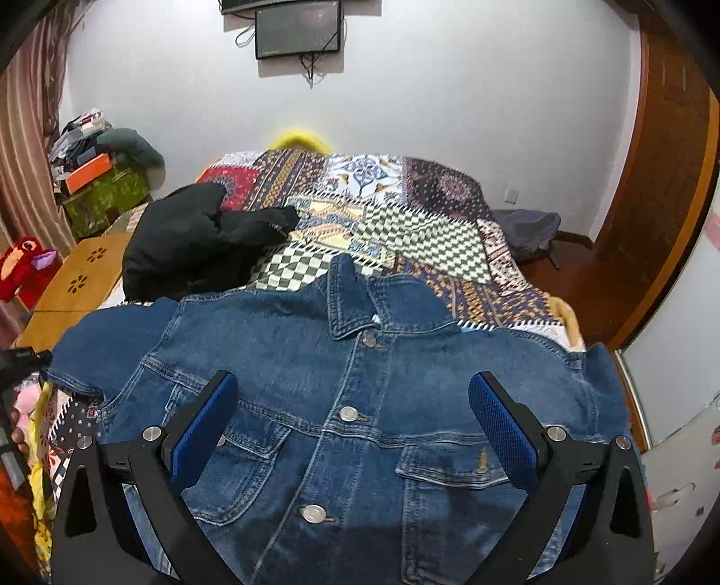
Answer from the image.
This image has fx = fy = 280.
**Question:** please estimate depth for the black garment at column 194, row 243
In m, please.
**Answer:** 0.313

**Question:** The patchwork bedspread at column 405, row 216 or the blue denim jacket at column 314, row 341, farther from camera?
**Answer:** patchwork bedspread

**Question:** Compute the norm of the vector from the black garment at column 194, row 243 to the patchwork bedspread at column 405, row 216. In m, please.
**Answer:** 0.423

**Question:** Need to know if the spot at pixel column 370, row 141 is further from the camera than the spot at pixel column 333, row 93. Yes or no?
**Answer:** yes

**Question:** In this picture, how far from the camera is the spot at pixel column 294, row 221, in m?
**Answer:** 0.454

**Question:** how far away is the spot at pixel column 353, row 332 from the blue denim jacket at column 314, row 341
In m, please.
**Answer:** 0.046

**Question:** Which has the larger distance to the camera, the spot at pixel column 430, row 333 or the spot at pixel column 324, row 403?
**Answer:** spot at pixel column 430, row 333

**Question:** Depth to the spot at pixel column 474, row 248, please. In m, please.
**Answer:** 0.527

